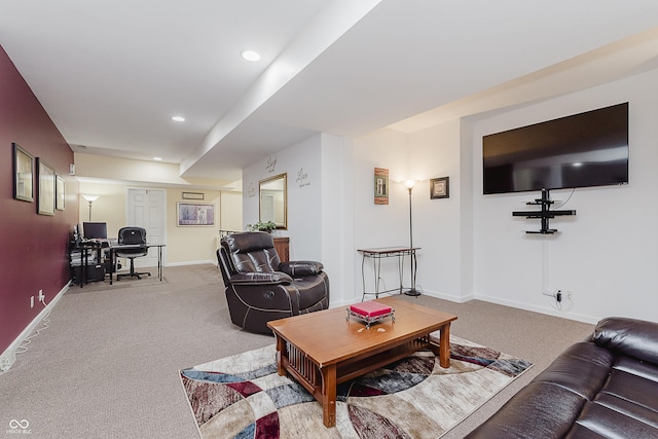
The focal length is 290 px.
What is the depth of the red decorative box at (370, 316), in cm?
212.1
